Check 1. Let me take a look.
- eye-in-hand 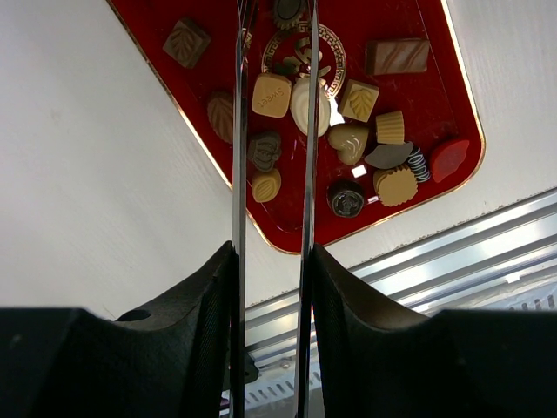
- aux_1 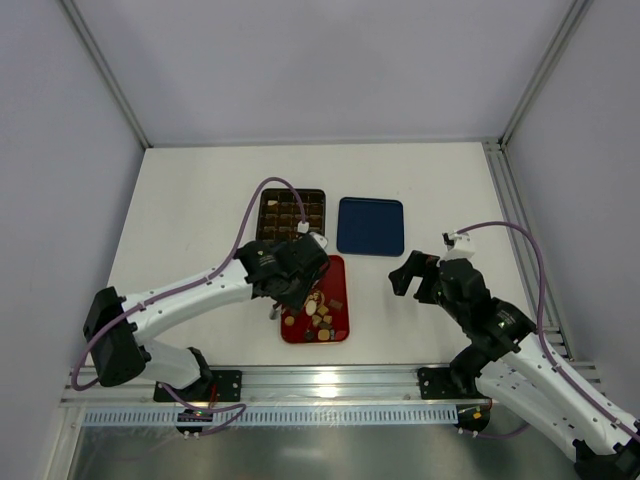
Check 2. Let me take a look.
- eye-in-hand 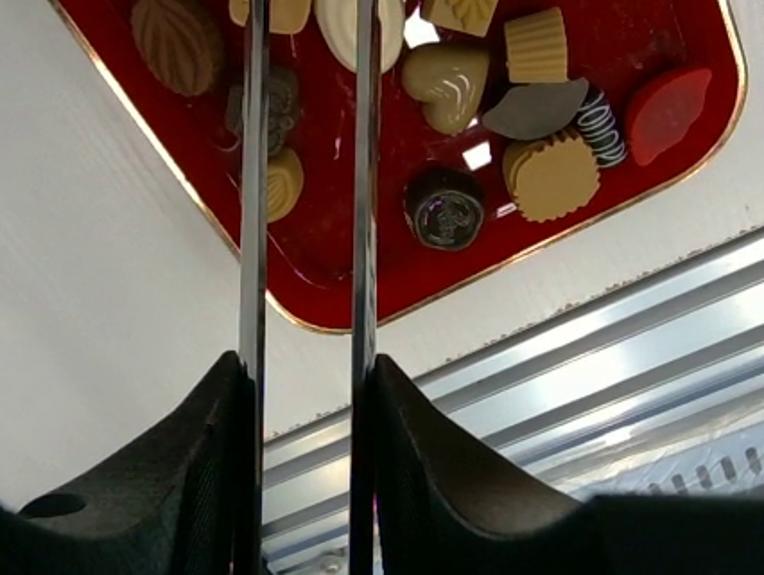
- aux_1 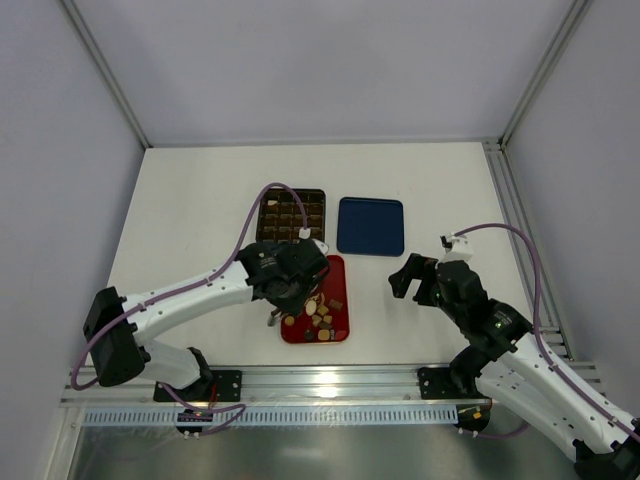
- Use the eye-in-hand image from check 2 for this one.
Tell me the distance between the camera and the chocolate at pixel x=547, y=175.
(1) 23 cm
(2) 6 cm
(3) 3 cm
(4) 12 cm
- (1) 23 cm
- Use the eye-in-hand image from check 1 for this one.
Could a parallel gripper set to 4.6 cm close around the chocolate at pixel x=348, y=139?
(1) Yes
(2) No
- (1) Yes
